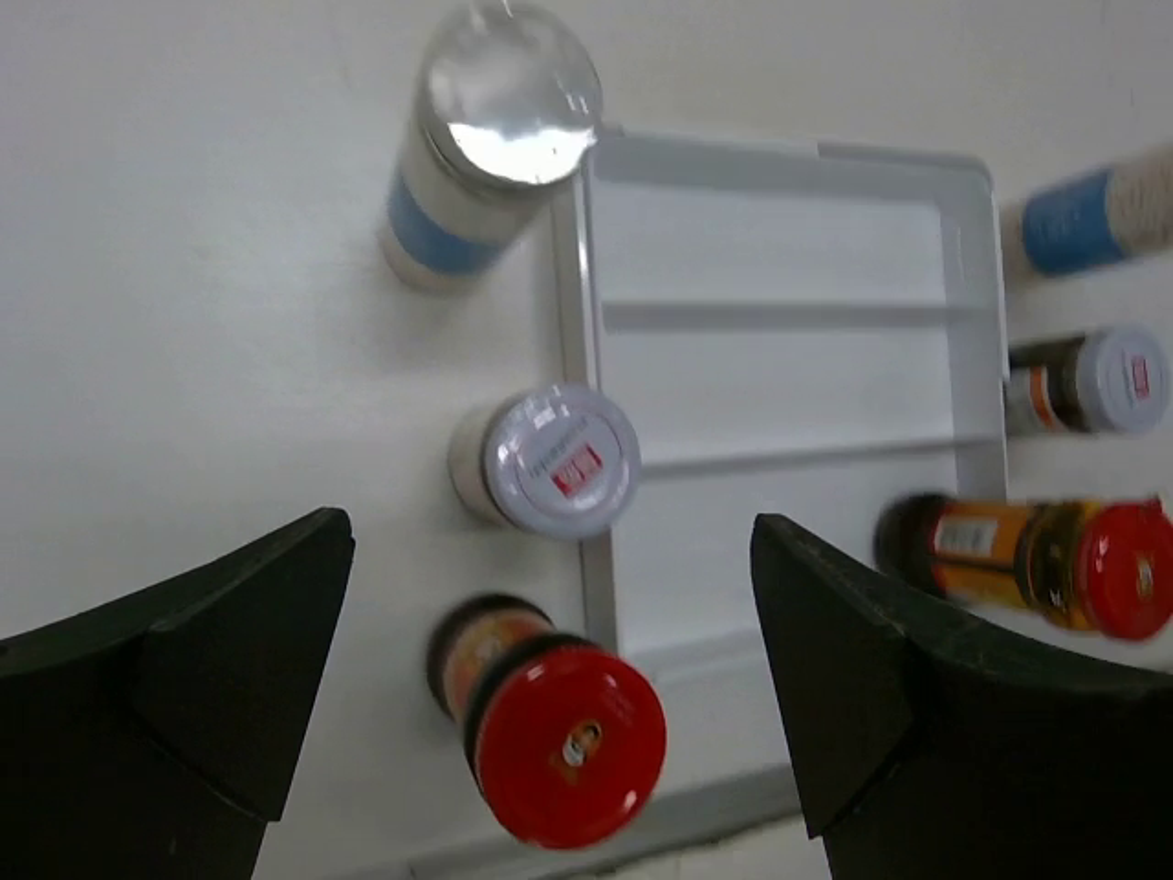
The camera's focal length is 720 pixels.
Input: What's the distance between the red cap at (x=572, y=743) and the silver-lidded bottle at (x=503, y=127)?
Options: 20cm | 11cm | 6cm
Output: 20cm
Input: What would you say the width of the red cap at (x=572, y=743) is?
Options: 29cm | 3cm | 14cm | 6cm
Output: 6cm
Input: please estimate depth for the silver-lidded bottle at (x=503, y=127)
Options: 8cm | 36cm | 13cm | 22cm
Output: 22cm
Input: What's the distance from my viewpoint to the red cap at (x=572, y=743)?
Options: 24cm | 70cm | 14cm | 41cm
Output: 24cm
